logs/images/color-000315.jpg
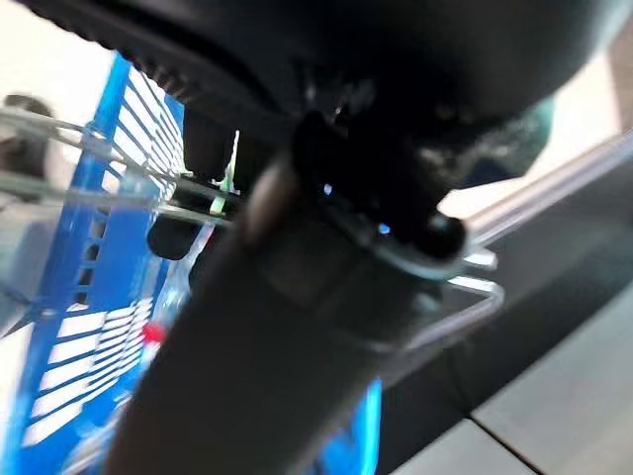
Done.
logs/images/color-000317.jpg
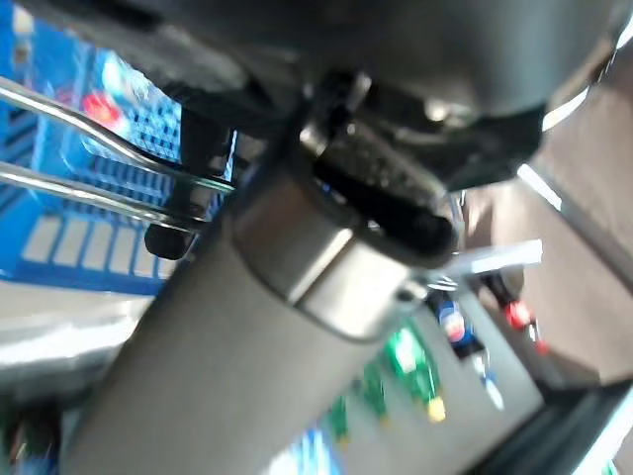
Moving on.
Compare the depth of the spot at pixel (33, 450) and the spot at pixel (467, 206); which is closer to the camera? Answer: the spot at pixel (33, 450)
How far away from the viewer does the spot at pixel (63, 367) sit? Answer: 13 inches
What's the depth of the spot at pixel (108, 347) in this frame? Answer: 14 inches
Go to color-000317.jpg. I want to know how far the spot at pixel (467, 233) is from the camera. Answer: 53 inches
